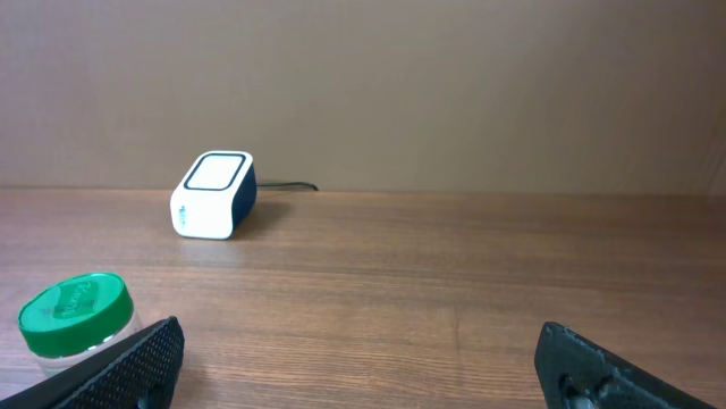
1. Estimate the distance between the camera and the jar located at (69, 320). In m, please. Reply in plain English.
About 0.248 m from the camera.
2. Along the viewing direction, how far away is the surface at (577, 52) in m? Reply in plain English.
Approximately 0.512 m.
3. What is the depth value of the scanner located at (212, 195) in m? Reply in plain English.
Roughly 0.486 m from the viewpoint.
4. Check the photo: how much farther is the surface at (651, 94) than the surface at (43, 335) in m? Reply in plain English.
The gap is 0.286 m.
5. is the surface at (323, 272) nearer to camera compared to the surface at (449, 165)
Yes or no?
yes
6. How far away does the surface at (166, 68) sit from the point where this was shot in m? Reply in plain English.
It's roughly 0.570 m from the lens.
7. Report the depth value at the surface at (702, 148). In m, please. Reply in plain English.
I'd estimate 0.556 m.
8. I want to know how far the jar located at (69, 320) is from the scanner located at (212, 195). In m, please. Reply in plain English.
Roughly 0.254 m.
